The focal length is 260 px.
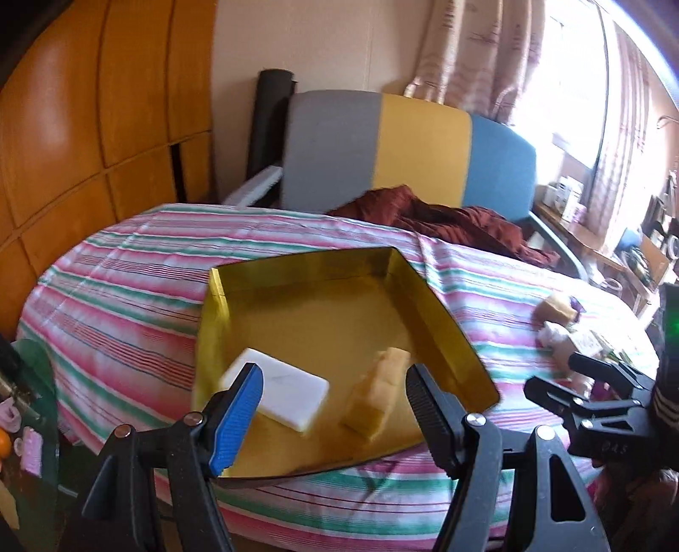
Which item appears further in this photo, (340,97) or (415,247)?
(340,97)

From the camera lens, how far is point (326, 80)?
91.8 centimetres

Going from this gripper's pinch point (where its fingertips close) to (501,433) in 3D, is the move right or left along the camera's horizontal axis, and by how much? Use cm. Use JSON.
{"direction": "right", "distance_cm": 4.8}

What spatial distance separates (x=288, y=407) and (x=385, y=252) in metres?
0.263

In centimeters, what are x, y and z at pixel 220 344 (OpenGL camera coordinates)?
(-13.7, -5.7, -29.2)

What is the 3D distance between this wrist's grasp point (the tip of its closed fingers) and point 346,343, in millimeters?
181

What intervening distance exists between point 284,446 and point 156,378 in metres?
0.171

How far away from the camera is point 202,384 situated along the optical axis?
0.213m

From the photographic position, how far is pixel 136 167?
665 millimetres

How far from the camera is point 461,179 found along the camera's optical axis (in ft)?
2.912

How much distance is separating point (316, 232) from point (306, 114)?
0.707 metres

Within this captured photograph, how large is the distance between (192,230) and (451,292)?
0.542 m

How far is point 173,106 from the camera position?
0.731 m

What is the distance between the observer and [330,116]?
0.856 m

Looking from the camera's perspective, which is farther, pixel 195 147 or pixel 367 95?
pixel 195 147

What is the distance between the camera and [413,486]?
0.593ft

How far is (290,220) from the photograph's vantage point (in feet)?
1.796

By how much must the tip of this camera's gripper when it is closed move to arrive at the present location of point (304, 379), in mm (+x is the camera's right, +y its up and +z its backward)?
(-28, -45, -112)

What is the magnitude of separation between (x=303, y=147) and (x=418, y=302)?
0.874m

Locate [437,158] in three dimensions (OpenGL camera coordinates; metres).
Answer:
(0.410, 0.545, -0.866)

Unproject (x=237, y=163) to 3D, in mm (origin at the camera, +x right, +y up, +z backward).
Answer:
(-524, 723, -1219)

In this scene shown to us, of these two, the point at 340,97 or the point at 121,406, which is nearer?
the point at 121,406

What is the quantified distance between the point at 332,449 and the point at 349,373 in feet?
0.292

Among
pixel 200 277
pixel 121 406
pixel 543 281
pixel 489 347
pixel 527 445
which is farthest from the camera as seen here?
pixel 543 281

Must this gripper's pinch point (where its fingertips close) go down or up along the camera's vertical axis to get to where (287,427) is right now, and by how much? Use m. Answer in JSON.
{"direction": "down", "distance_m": 0.090}

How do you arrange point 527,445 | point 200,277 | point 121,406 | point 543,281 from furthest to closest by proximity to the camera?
point 543,281 > point 200,277 > point 121,406 > point 527,445

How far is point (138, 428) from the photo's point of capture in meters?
0.193
